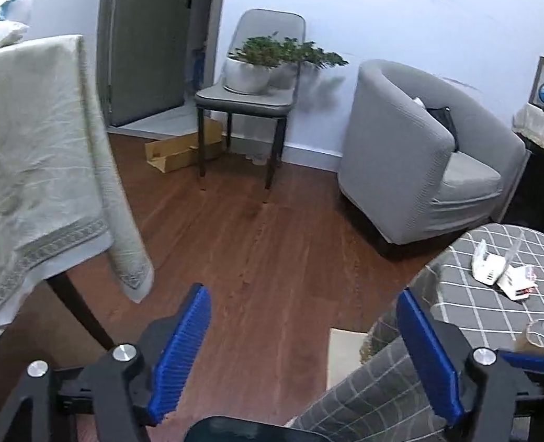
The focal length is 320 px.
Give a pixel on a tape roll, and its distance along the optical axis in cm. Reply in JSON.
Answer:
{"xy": [543, 333], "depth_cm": 24.1}

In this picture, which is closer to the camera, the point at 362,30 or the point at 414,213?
the point at 414,213

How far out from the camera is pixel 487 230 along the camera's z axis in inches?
16.22

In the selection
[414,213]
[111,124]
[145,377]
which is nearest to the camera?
[145,377]

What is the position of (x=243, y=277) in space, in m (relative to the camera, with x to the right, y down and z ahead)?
(-0.094, 0.183, 1.035)

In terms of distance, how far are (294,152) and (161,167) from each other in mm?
738

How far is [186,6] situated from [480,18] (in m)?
2.169

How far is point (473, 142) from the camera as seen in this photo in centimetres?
125.1

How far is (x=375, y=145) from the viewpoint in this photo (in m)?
1.112

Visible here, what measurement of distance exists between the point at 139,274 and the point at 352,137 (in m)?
1.022

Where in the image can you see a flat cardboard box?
(179,153)

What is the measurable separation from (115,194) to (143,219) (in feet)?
2.772

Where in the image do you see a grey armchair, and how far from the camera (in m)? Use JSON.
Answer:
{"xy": [420, 158], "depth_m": 0.913}

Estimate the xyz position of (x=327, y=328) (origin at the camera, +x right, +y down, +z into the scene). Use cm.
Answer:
(15.6, 31.3, 89.1)

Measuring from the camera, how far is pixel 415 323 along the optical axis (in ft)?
0.317

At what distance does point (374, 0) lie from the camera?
4.153 feet

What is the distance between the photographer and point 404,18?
1277mm

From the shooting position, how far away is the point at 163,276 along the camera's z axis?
0.993 metres

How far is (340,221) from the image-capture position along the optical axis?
4.512 feet

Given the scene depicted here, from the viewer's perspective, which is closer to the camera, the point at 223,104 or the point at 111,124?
the point at 223,104
